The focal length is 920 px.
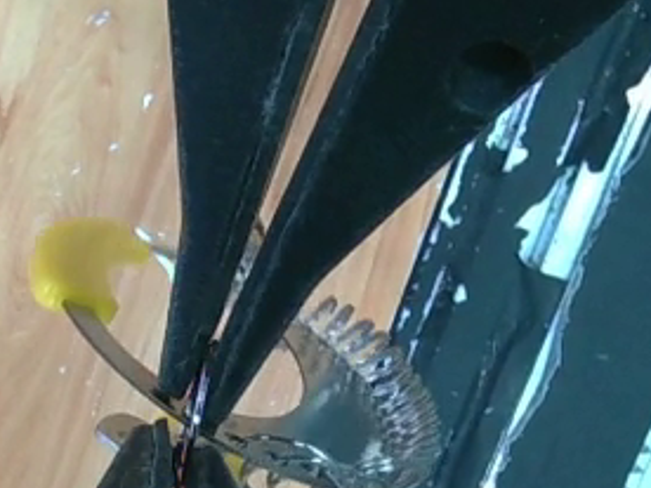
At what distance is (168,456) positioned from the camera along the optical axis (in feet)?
0.413

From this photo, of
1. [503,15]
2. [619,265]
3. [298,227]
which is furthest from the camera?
[619,265]

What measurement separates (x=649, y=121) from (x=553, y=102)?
0.129 ft

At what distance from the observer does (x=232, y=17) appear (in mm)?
99

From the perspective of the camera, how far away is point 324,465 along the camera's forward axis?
0.527ft

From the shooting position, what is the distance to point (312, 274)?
0.405 ft

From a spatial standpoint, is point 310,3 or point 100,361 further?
point 100,361

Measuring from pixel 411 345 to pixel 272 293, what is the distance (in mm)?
305

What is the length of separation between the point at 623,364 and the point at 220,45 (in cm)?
35.3

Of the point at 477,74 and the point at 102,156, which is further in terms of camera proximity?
the point at 102,156

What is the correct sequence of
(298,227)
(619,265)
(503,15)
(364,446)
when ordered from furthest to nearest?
(619,265) > (364,446) > (298,227) > (503,15)

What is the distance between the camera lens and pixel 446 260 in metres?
0.422

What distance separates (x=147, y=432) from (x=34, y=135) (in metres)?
0.320

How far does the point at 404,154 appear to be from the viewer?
10.7cm

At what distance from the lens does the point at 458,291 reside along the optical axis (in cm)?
42.2

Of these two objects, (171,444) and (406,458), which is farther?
(406,458)

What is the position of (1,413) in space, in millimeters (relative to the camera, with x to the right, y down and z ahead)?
(-160, 84, 435)

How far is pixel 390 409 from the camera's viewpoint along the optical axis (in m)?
0.171

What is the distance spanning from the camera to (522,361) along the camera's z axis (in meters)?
0.422

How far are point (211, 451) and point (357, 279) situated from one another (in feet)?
0.981

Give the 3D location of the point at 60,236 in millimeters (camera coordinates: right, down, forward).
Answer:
(-50, -1, 169)

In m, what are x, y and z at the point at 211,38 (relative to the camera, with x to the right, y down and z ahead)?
(-0.013, -0.022, 0.102)
